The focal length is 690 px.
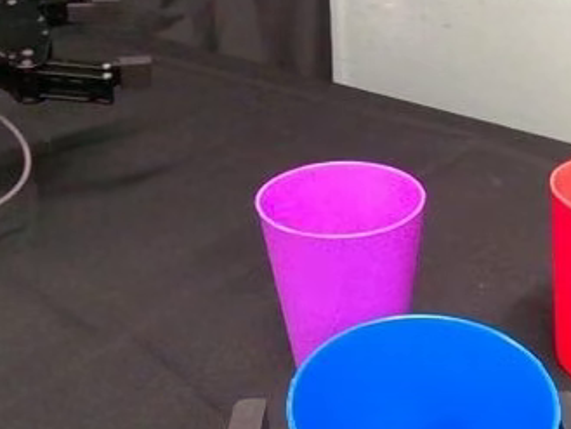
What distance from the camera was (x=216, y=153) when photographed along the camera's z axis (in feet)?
1.704

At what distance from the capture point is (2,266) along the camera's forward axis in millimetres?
396

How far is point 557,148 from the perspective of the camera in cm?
47.7

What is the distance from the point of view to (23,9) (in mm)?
435

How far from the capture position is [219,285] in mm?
360

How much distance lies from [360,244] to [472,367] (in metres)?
0.063

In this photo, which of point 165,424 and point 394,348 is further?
point 165,424

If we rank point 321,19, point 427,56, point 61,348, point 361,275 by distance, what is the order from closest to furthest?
point 361,275 < point 61,348 < point 427,56 < point 321,19

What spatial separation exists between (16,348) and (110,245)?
9.2 centimetres

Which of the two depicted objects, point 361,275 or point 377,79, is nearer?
point 361,275

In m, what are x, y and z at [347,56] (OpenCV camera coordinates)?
(0.095, -0.237, 1.022)

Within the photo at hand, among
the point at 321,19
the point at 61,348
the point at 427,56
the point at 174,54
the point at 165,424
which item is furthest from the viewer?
the point at 321,19

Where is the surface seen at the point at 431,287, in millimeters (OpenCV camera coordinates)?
(74, 37, 341)

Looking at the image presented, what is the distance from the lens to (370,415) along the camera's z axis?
0.195 metres

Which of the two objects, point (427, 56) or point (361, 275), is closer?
point (361, 275)

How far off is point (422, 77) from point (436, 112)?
38.9 cm

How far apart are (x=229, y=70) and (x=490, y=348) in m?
0.579

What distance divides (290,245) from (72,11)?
0.300 meters

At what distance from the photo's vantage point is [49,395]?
11.70 inches

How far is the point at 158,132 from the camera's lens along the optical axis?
22.26 inches

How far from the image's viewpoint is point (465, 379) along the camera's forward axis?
0.185 meters

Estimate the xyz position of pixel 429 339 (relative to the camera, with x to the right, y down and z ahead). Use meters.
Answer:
(0.040, 0.034, 0.185)

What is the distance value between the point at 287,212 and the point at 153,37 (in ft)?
2.134
